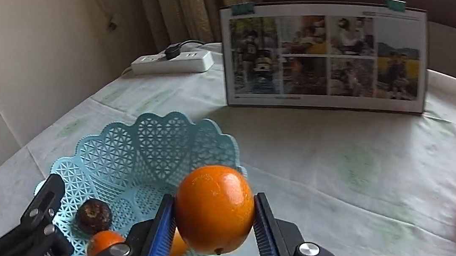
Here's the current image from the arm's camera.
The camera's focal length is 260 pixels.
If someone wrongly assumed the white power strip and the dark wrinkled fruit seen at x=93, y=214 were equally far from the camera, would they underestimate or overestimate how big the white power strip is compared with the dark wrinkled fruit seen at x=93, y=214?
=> underestimate
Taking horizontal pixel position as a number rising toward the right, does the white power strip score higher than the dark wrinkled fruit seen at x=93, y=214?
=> yes
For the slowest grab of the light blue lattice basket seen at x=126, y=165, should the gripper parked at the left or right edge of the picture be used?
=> right
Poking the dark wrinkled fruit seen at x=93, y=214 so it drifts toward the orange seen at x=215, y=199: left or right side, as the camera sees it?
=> left
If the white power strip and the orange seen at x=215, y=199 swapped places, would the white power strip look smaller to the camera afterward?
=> no
